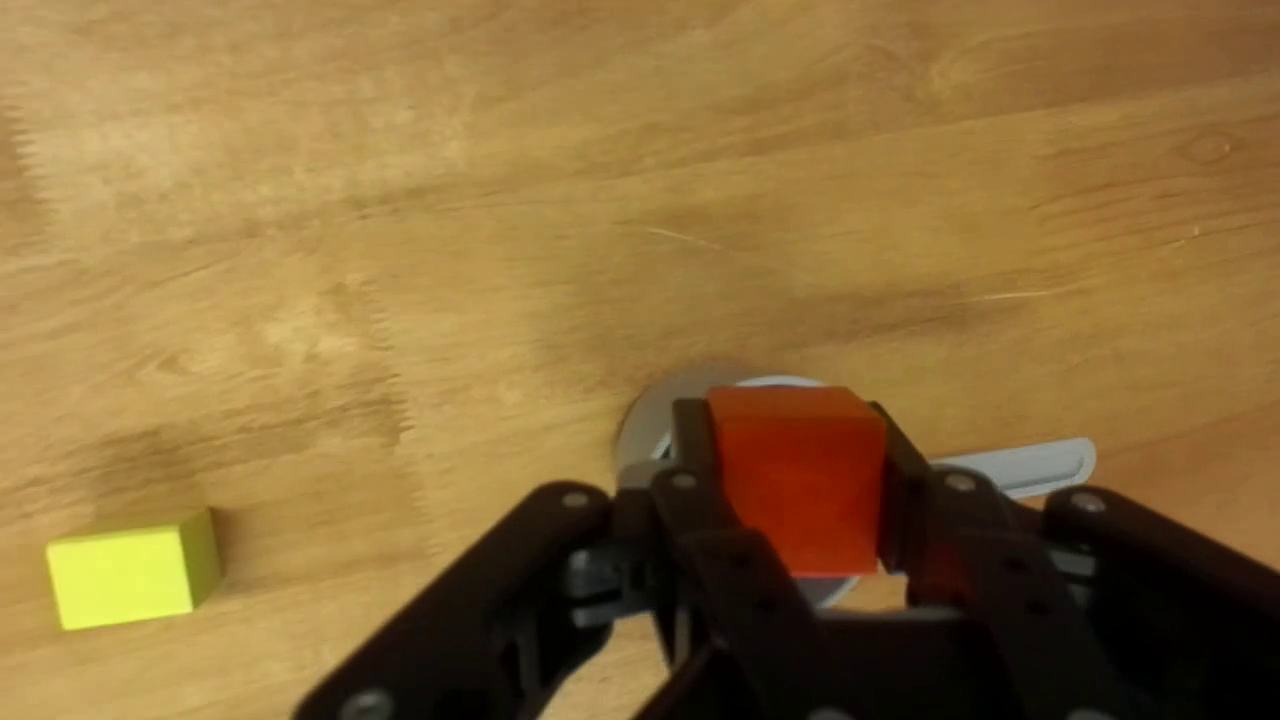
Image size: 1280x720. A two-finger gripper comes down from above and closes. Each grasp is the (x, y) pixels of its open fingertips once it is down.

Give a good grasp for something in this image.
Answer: [[112, 626], [188, 464]]

